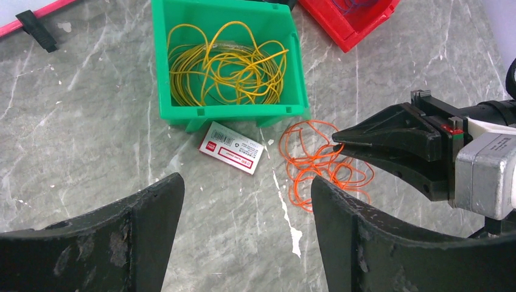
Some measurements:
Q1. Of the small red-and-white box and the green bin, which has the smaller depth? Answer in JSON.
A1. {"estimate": "green bin"}

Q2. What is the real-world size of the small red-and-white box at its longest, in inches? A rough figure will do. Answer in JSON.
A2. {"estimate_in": 3}

